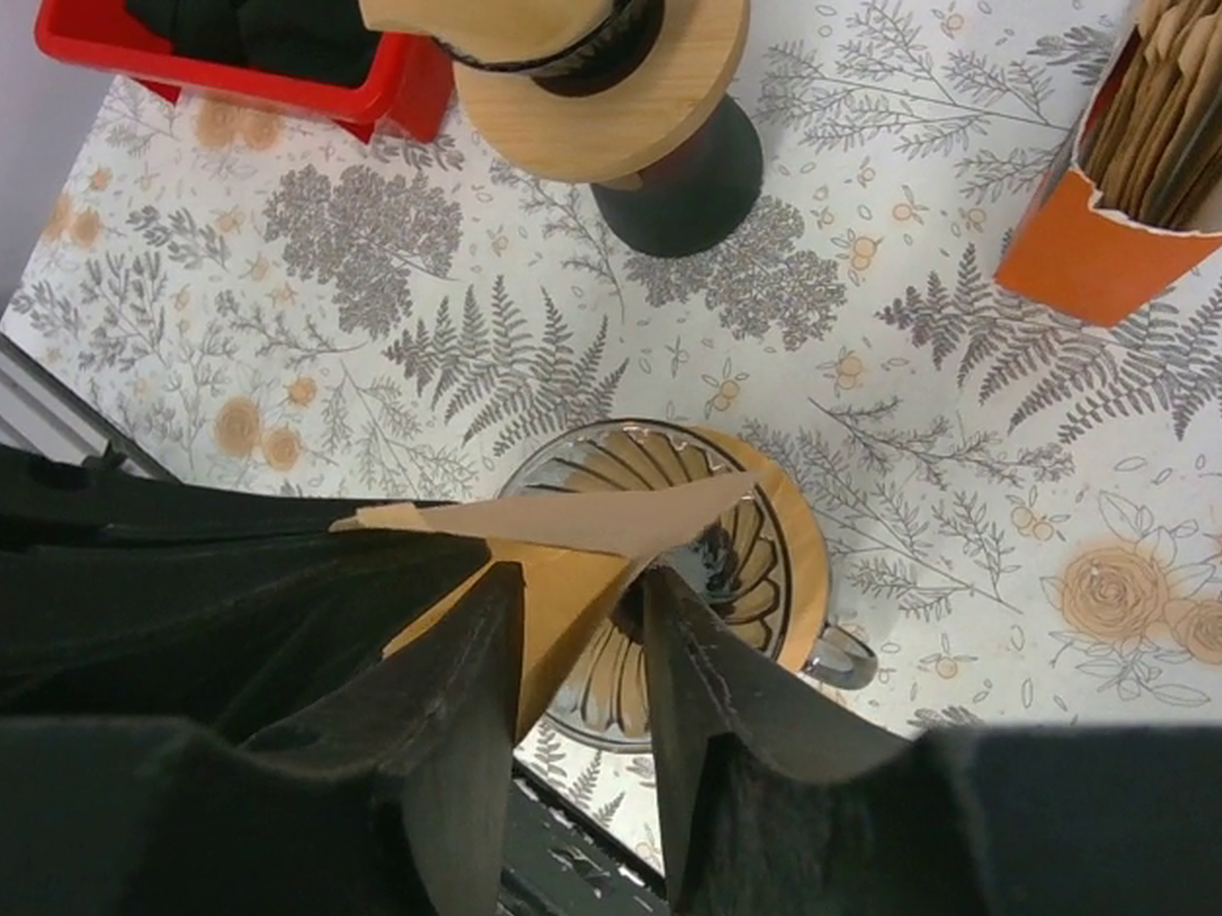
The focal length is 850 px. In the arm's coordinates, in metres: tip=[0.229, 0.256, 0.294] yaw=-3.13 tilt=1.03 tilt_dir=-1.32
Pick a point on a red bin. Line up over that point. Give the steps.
Red bin: at (416, 63)
Going straight down, the gripper lands at: (612, 579)
Error right in the picture ≈ -0.193 m
Error up in the picture ≈ 0.280 m
Picture right, in the arm's axes = (cos(yaw), sin(yaw)) = (cos(-3.13), sin(-3.13)) = (-1.000, -0.012)
Picture up, in the arm's axes = (-sin(yaw), cos(yaw)) = (0.012, -1.000)
Move = error right × picture right + error up × picture up = -0.193 × (-1.000, -0.012) + 0.280 × (0.012, -1.000) = (0.196, -0.278) m
Target = tip + move = (0.229, 0.256) + (0.196, -0.278) = (0.425, -0.022) m
Length of the move = √(0.196² + (-0.278)²) = 0.340 m
Lined up already (within 0.02 m)? 0.340 ≥ 0.02, so no
